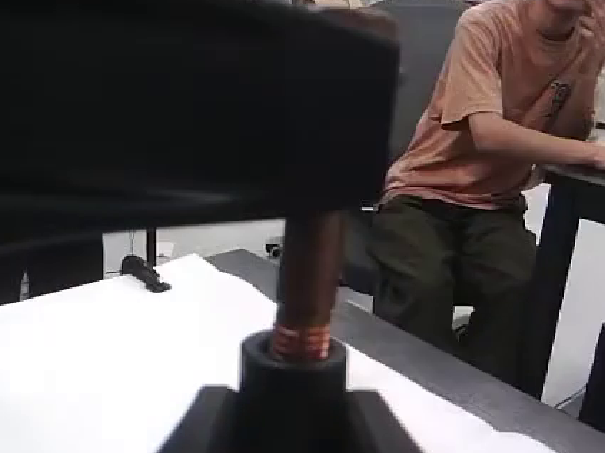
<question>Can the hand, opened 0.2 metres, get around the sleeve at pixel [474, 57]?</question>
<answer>yes</answer>
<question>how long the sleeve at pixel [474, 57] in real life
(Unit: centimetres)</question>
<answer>21.9</answer>
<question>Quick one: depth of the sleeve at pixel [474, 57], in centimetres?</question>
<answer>151.8</answer>
